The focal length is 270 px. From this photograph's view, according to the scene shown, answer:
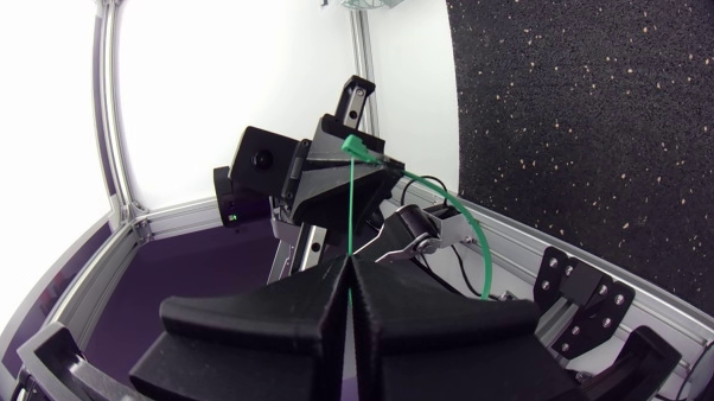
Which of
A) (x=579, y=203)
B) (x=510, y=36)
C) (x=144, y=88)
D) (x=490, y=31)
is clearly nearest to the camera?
(x=579, y=203)

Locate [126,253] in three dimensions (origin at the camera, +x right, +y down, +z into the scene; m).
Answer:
(-0.578, 0.141, 0.485)

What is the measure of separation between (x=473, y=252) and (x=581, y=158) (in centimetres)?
30.5

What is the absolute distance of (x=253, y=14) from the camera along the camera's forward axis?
0.57m

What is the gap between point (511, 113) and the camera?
0.34 m

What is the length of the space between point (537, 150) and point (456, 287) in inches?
15.22

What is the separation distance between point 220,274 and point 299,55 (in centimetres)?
197.1

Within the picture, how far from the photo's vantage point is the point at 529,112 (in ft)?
1.02

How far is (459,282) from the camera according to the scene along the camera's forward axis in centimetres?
57.2

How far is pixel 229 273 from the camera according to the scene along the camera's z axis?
203.9cm

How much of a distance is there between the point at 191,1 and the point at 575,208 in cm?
95.9

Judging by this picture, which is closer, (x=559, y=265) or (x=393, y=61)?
(x=559, y=265)

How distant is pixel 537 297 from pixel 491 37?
0.40 m

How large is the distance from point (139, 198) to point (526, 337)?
2.806 feet

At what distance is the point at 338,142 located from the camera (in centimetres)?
14.4

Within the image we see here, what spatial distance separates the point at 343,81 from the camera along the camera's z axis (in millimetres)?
735

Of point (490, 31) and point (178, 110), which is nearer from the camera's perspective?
point (490, 31)

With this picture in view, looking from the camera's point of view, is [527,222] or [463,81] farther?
[463,81]

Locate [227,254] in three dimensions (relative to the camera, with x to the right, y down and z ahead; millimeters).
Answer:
(-1228, 523, 2321)

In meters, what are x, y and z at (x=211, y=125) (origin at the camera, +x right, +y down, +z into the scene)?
(-0.389, -0.199, 0.628)

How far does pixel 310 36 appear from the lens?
0.66m

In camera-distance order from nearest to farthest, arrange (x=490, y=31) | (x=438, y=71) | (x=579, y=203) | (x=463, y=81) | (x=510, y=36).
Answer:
(x=579, y=203), (x=510, y=36), (x=490, y=31), (x=463, y=81), (x=438, y=71)

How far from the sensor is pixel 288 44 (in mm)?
642
